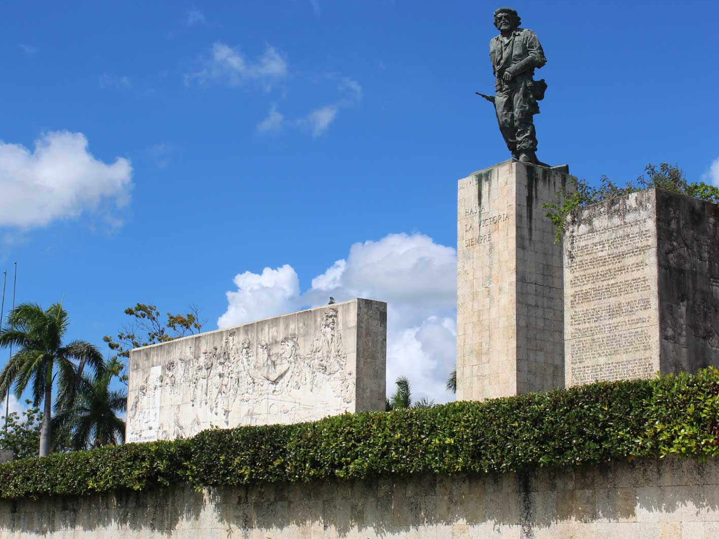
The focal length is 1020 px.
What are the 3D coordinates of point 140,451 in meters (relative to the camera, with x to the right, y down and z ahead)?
(-3.91, 3.25, 18.07)

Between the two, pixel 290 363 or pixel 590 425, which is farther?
pixel 290 363

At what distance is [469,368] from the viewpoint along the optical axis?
16722 millimetres

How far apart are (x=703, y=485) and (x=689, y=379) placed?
1.09m

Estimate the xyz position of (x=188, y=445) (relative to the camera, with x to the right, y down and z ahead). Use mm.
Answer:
(-2930, 3013, 17316)

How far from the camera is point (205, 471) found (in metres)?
16.8

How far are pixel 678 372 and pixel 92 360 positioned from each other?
21.9m

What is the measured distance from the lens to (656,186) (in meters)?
14.0

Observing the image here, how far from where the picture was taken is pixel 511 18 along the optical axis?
1775 centimetres

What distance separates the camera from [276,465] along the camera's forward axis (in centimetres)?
1546

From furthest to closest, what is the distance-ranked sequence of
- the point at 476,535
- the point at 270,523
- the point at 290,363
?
the point at 290,363, the point at 270,523, the point at 476,535

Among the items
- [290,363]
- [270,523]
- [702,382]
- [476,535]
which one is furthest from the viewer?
[290,363]

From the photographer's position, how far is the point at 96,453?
19312 millimetres

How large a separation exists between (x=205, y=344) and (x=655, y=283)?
10.9 metres

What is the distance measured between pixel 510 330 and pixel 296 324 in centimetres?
448

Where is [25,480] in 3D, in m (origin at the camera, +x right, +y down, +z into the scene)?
(-6.94, 4.40, 20.98)

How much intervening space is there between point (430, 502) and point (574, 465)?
253 centimetres

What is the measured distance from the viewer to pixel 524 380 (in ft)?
52.5

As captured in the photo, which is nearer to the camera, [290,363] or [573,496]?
[573,496]

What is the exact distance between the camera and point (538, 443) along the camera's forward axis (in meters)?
11.9

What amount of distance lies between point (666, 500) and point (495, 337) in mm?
5872

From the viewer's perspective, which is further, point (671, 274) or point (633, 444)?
point (671, 274)

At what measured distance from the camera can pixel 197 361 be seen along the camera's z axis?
21.4 m
